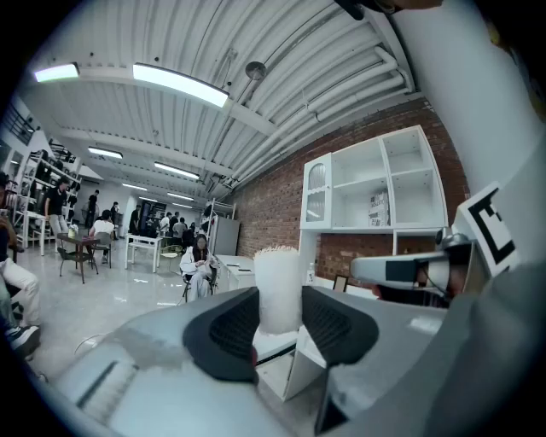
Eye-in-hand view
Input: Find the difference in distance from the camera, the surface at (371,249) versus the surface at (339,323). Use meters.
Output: Close to 0.8 m.
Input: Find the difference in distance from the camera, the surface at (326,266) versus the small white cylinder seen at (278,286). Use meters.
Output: Close to 1.0 m.
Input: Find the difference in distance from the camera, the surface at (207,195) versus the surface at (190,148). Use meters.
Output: Close to 1.9 m.
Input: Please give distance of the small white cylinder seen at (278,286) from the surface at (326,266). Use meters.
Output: Best guess: 1.2 m.
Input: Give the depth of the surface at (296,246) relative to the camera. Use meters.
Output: It's roughly 1.5 m from the lens.
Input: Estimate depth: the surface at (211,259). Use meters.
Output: Around 1.8 m.
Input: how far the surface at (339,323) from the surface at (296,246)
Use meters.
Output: Just about 1.4 m.
